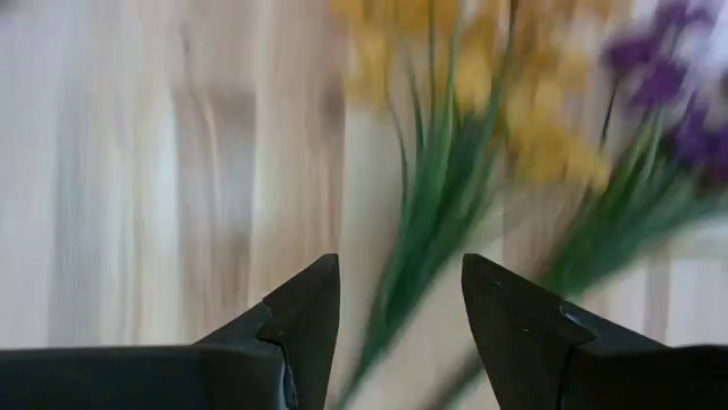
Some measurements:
1. Find the distance between pixel (x=498, y=337) and the camera.
1. 83 mm
2. 139 mm
1
2. Depth estimate for pixel (x=412, y=324), please.
1. 447 mm
2. 291 mm
3. 190 mm
3
3. What is the direct line distance between pixel (x=330, y=158) and pixel (x=420, y=388)?
1. 69 mm
2. 127 mm
2
